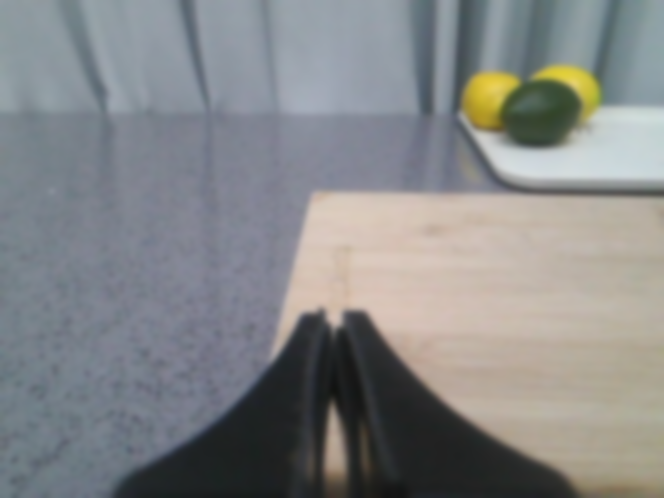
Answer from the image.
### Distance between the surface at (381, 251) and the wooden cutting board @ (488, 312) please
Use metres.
~0.073 m

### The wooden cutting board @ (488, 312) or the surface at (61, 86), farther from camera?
the surface at (61, 86)

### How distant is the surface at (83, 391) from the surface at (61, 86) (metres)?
~0.569 m

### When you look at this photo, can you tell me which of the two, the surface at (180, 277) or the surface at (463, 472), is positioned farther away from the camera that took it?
the surface at (180, 277)

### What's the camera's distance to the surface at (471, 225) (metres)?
~0.320 m

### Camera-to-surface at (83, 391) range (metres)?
~0.213 m

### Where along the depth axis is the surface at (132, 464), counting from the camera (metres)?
~0.180 m

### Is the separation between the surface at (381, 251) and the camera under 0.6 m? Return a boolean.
true

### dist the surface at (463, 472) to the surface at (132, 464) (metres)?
~0.158 m

